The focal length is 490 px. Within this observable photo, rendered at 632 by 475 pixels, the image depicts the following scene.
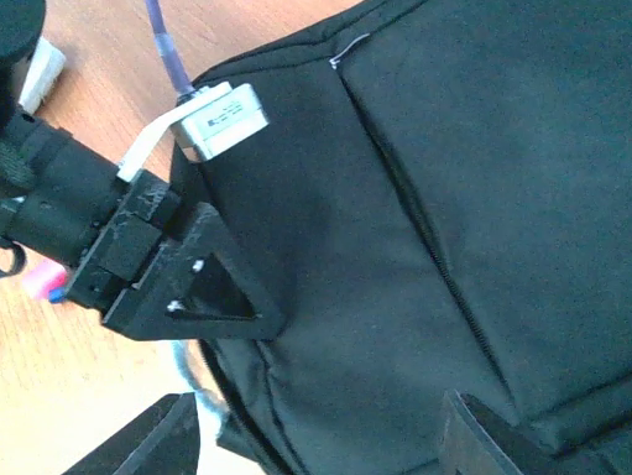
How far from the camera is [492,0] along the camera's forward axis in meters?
0.300

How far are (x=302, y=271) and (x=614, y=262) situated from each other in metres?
0.157

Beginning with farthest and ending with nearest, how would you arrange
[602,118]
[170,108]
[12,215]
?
[170,108] > [602,118] > [12,215]

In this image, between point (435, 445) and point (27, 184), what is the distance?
0.213m

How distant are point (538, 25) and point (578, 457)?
234 mm

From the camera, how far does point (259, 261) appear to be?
0.288 metres

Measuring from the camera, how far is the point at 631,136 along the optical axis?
0.247m

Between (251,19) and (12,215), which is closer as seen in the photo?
(12,215)

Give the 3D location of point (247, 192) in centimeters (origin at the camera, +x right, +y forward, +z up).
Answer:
(-4.3, 31.0, 2.9)

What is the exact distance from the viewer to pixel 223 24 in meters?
0.466

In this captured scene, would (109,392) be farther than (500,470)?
Yes

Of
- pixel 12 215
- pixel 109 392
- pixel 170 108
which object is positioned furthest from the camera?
pixel 170 108

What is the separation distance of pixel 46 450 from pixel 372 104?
30.8 cm

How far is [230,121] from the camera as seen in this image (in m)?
0.246

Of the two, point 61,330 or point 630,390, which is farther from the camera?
point 61,330

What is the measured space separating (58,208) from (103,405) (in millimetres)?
165

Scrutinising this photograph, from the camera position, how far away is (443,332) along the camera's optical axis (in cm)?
24.1

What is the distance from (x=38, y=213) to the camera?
0.673 feet

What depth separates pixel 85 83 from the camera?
48.2 centimetres

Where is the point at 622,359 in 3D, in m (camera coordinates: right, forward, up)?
(0.137, 0.214, -0.055)

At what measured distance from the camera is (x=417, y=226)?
10.60 inches

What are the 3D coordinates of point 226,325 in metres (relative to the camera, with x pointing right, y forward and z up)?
(-0.044, 0.239, -0.044)

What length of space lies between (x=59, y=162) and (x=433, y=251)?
0.187 metres
